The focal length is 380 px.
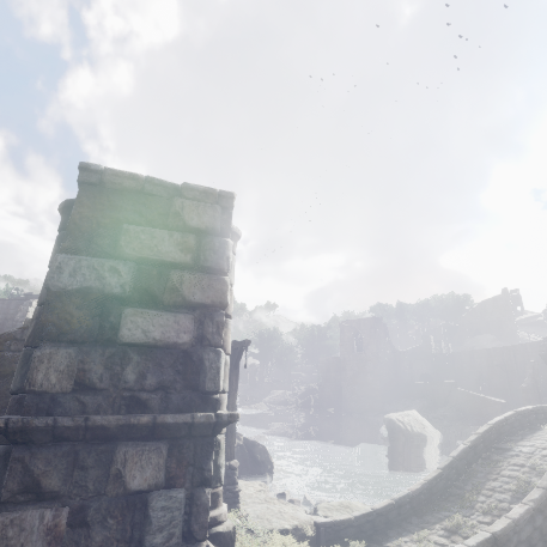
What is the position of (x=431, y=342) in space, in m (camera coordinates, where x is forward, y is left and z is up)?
(54.94, -22.95, -9.79)

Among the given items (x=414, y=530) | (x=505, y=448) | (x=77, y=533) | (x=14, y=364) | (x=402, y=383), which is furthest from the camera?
(x=402, y=383)

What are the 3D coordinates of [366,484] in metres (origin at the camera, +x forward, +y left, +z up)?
(25.35, -6.01, -13.08)

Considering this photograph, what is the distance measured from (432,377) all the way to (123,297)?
175ft

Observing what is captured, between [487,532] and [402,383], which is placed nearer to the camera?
[487,532]

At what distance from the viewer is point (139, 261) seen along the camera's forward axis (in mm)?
6317

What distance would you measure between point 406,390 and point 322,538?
41.3 meters

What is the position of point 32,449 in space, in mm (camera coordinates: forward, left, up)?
(5349, 2970, -2149)

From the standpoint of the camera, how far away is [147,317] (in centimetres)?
609

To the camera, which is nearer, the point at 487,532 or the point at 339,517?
the point at 487,532

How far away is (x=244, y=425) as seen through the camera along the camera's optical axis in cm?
4796

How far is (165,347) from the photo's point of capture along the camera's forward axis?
6117mm

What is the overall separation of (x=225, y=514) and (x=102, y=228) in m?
4.83

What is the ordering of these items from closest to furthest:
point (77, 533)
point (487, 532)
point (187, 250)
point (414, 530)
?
point (77, 533)
point (187, 250)
point (487, 532)
point (414, 530)

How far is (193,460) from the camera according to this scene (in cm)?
589

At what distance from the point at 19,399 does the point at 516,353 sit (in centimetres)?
4952

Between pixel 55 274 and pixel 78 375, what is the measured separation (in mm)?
1447

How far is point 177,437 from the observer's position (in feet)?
19.3

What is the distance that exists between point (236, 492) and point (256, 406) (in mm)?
43557

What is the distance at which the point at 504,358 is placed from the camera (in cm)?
4474

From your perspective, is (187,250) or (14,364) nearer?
(187,250)

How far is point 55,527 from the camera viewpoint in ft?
17.1

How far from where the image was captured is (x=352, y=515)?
485 inches
